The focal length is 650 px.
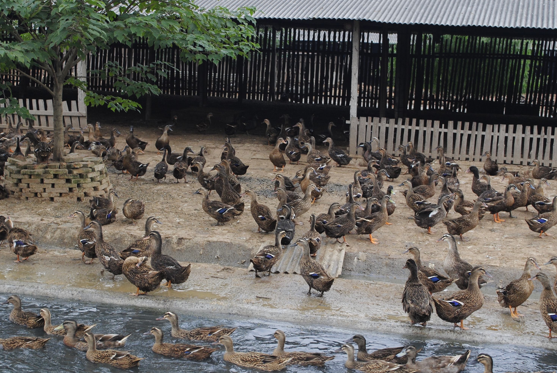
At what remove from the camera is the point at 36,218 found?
11961 mm

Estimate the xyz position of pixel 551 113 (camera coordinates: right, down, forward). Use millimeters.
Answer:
(9683, -2601, 23459)

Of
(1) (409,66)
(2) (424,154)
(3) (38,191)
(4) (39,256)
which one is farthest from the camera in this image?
(1) (409,66)

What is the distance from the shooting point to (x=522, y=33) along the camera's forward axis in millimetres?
19257

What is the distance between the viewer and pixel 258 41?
78.6 feet

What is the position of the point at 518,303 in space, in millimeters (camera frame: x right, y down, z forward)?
(3254, 1587, 8938)

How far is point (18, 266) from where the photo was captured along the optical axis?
1013cm

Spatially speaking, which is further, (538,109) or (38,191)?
(538,109)

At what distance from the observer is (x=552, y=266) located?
406 inches

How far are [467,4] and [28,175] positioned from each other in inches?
491

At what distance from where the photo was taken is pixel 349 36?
2448 centimetres

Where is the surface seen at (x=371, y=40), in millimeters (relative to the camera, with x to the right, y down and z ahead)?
(4250, -6717, 30135)

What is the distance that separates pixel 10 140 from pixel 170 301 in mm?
10276

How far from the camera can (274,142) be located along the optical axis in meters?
19.7

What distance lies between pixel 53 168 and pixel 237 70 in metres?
12.7

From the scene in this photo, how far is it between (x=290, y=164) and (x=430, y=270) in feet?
27.6

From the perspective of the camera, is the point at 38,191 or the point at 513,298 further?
the point at 38,191

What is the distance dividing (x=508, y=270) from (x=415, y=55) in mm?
13130

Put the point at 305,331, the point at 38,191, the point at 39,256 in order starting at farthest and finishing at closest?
the point at 38,191
the point at 39,256
the point at 305,331

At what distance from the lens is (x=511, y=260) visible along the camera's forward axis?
35.1 ft

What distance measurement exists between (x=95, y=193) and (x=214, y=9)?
452 centimetres

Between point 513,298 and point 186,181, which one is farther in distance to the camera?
point 186,181

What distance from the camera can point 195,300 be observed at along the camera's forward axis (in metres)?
9.12
